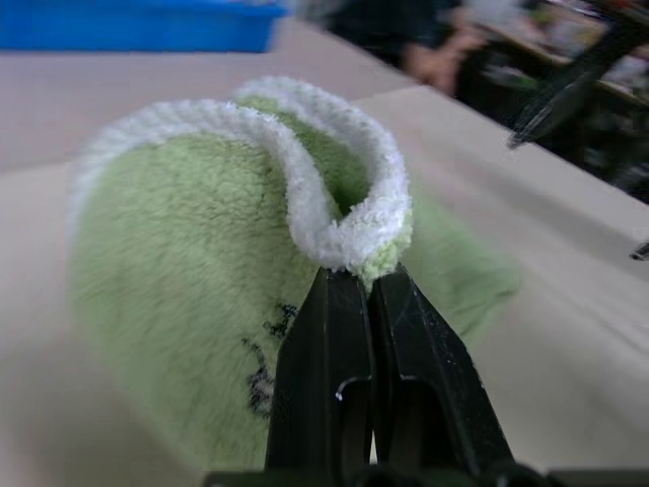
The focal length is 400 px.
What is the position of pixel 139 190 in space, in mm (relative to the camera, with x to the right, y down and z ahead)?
(-53, -16, 115)

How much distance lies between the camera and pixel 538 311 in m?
0.271

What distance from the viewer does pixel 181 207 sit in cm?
11.3

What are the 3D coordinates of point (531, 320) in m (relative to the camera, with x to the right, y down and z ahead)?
(0.138, 0.049, 0.262)

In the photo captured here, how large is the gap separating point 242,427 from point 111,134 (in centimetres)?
9.5

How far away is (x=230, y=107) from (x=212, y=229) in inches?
1.45

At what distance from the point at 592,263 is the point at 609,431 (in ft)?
0.602

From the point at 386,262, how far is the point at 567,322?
0.254 metres

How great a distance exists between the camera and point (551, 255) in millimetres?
337

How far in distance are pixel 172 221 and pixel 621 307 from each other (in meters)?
0.342

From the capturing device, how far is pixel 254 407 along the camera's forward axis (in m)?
0.094

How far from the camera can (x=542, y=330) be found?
10.16 inches

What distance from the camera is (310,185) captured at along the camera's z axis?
9.6 cm

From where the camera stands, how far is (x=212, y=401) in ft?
0.321

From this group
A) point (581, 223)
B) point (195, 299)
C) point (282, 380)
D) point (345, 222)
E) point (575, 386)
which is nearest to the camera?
point (282, 380)

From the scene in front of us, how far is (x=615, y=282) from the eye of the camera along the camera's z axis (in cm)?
33.5

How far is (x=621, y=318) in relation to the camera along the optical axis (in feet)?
0.973

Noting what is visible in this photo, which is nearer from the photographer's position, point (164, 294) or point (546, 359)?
point (164, 294)

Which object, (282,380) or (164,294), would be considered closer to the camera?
(282,380)

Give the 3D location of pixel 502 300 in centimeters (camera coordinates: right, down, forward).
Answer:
(12.0, 3.7, 26.7)

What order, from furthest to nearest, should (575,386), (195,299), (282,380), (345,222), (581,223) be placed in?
1. (581,223)
2. (575,386)
3. (195,299)
4. (345,222)
5. (282,380)
